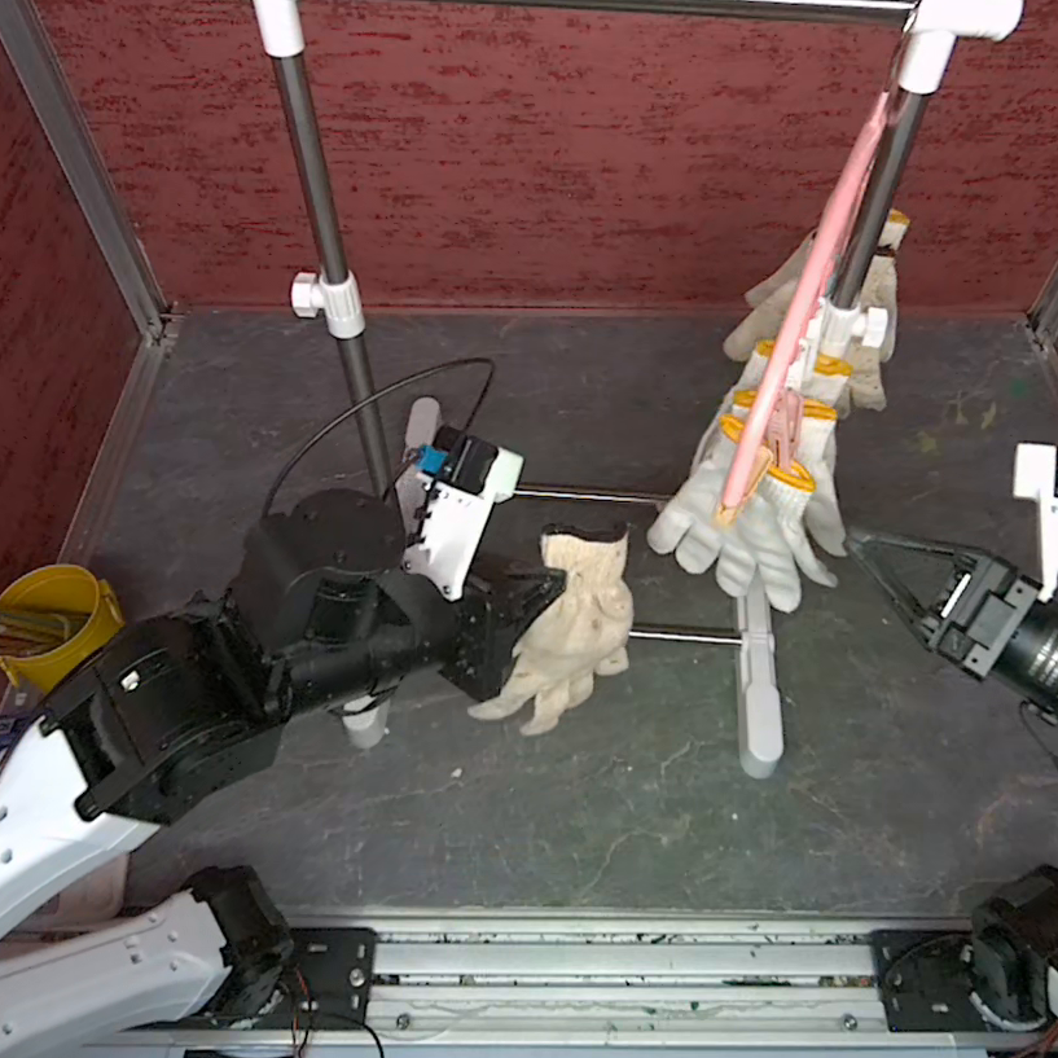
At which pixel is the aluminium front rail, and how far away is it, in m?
(575, 982), 0.766 m
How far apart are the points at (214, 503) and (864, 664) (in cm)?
71.7
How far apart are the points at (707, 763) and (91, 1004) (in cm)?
52.1
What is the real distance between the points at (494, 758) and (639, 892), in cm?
17.0
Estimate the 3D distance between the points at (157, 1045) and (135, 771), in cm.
47.4
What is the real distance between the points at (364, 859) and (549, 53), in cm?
79.0
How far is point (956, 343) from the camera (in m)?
1.213
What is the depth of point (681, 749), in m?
0.879
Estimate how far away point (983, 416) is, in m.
1.136
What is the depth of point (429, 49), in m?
0.969
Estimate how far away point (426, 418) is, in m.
1.075
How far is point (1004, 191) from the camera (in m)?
1.110
